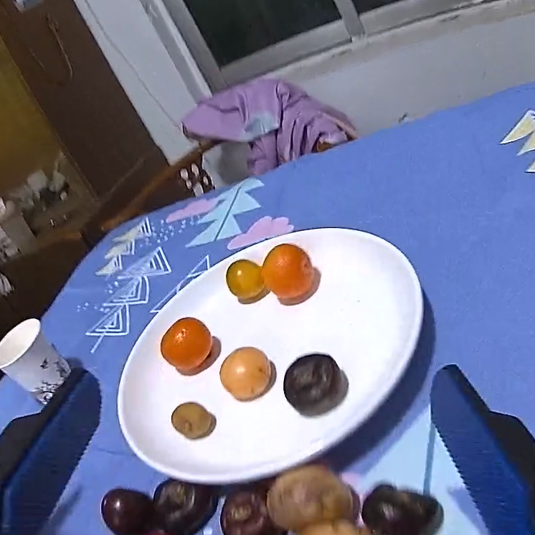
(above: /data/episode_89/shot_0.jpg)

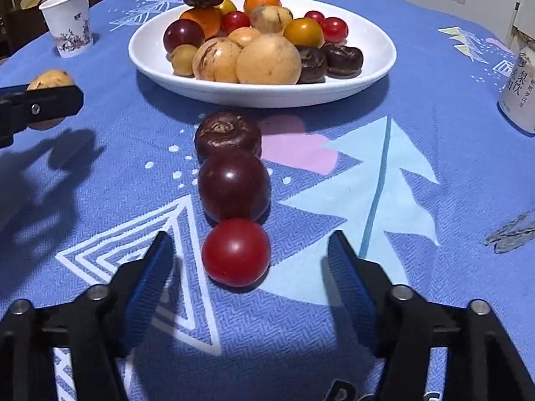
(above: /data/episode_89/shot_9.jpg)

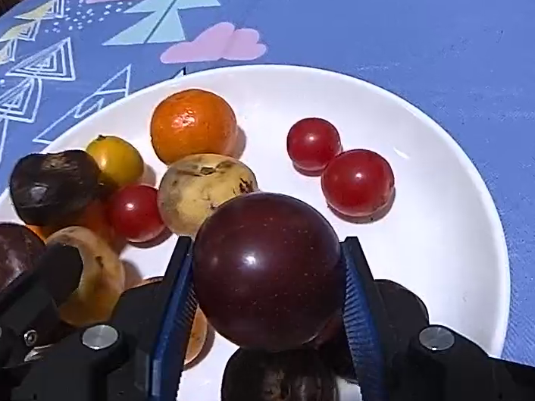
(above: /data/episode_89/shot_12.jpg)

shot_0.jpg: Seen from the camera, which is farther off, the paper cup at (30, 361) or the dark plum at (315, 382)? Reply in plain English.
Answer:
It's the paper cup.
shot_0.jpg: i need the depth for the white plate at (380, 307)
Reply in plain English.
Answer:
Estimated at 335 mm.
